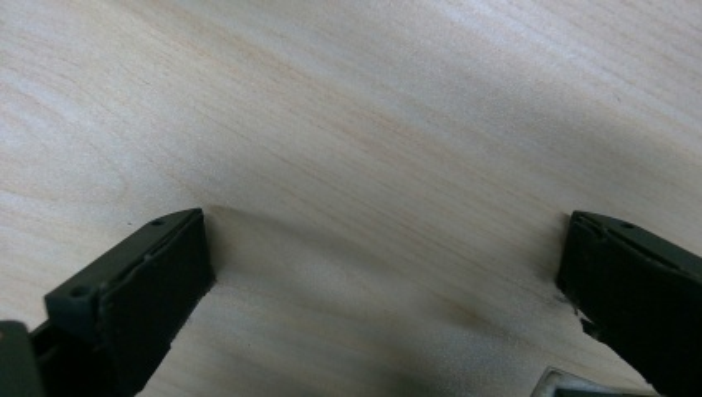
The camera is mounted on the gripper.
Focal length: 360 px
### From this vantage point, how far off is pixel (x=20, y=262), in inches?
3.8 inches

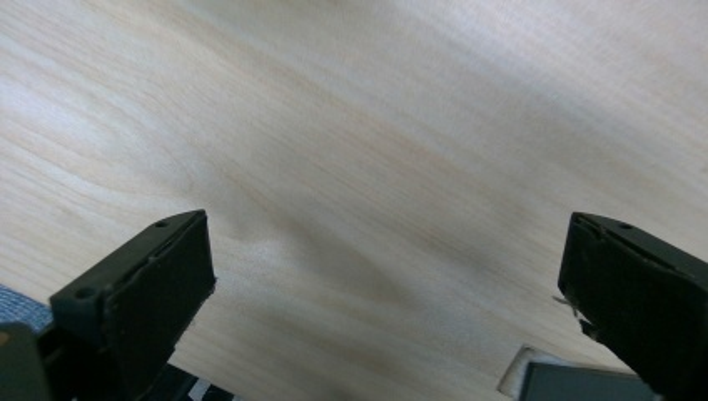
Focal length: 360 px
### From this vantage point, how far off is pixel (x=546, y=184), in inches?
4.5 inches

